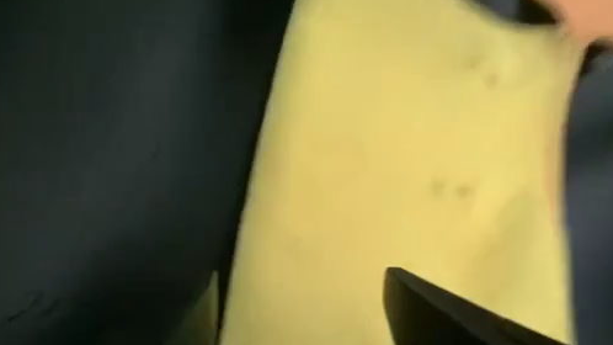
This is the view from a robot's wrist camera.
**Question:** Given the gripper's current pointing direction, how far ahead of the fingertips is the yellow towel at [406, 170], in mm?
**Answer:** About 97 mm.

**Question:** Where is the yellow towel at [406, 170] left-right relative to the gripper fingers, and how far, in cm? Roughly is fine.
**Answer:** 6 cm to the right.

